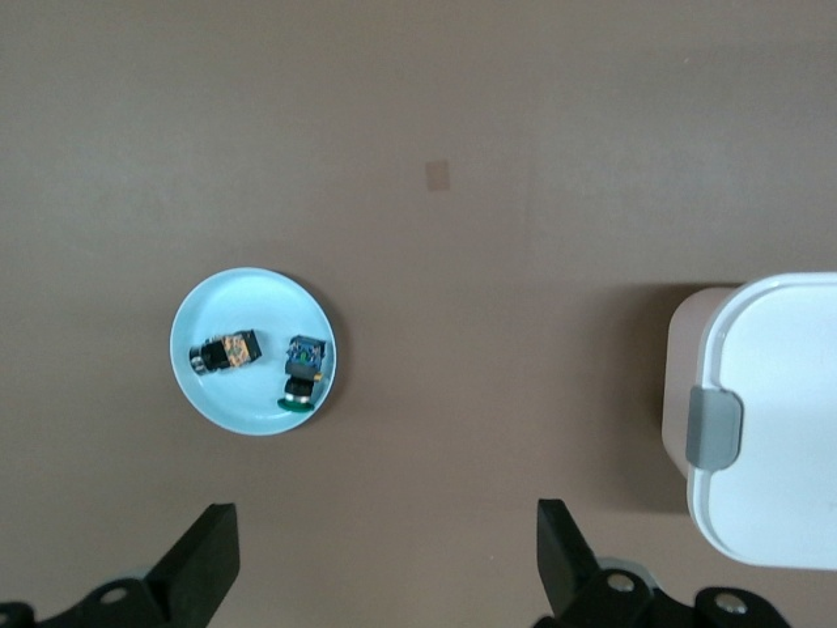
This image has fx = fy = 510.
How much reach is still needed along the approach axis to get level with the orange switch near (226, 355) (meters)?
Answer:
0.372 m.
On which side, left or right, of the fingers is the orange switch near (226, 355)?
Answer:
Left.
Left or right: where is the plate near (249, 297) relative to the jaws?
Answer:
Left.
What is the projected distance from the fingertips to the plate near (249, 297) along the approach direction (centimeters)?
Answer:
39.3 cm.
